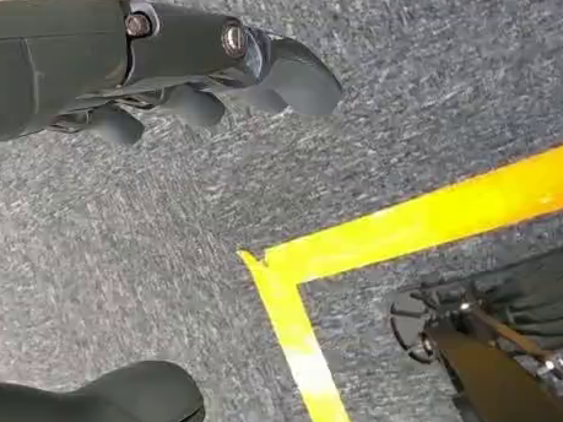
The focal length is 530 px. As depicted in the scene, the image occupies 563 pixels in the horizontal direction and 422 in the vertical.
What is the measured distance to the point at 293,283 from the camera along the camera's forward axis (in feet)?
2.523

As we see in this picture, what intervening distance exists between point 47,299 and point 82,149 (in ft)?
1.195

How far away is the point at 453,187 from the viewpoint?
644mm

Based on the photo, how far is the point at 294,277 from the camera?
0.767 meters

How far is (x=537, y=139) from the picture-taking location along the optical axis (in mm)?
597

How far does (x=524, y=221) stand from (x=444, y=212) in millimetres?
82

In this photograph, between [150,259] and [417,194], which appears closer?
[417,194]

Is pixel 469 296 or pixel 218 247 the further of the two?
pixel 218 247

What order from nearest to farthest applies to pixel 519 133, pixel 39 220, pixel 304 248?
pixel 519 133 < pixel 304 248 < pixel 39 220

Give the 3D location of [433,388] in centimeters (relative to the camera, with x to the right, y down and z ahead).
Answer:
(19.6, 23.3, 71.2)

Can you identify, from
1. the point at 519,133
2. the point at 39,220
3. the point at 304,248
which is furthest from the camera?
the point at 39,220

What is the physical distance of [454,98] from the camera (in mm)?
623

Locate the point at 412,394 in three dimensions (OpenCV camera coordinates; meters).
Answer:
(0.174, 0.248, 0.728)

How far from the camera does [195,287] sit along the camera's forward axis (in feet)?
2.806

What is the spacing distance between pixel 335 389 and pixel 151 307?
349 mm

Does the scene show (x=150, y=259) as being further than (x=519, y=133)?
Yes

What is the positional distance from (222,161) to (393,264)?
0.916 ft

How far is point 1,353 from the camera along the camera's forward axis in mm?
1189

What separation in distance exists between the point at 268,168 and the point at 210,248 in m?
0.168

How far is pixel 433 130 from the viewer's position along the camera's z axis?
63.9 cm

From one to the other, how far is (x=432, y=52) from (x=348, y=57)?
9.5cm

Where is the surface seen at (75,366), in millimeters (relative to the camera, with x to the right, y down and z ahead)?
(-439, 331, 1061)

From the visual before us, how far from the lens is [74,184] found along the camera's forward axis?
0.938m
